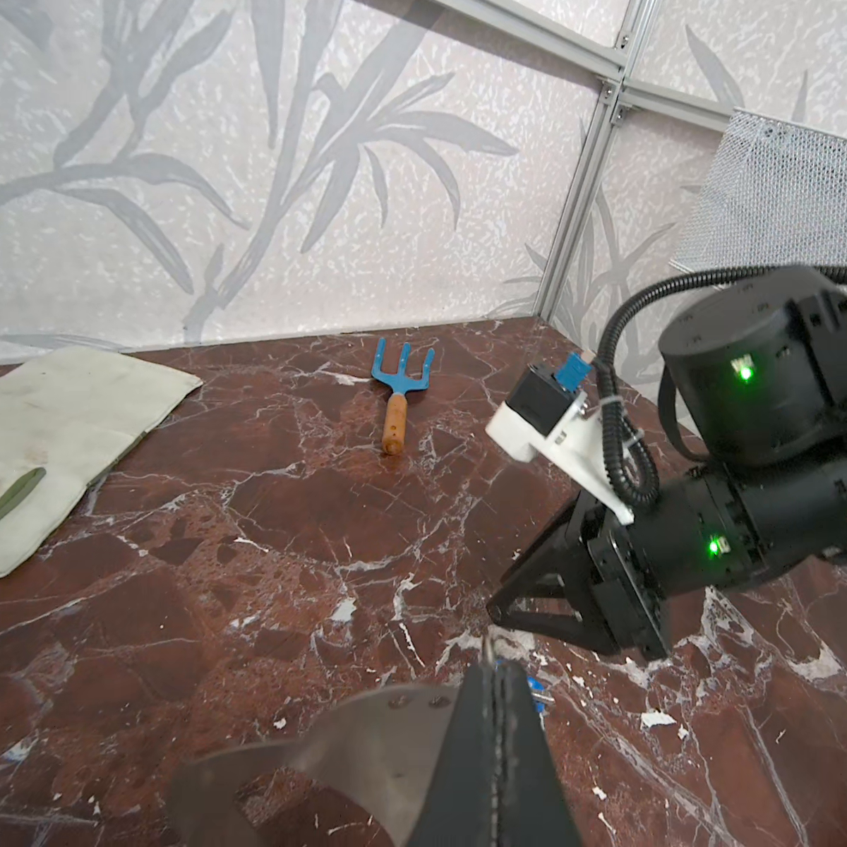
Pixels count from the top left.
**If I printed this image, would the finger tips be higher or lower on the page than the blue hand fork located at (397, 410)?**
The finger tips are lower in the image.

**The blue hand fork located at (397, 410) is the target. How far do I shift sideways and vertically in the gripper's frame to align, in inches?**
Move 4.3 inches to the left and 5.4 inches down.

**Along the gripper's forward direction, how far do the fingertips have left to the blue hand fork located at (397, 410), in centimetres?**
That'd be 40.9 centimetres.

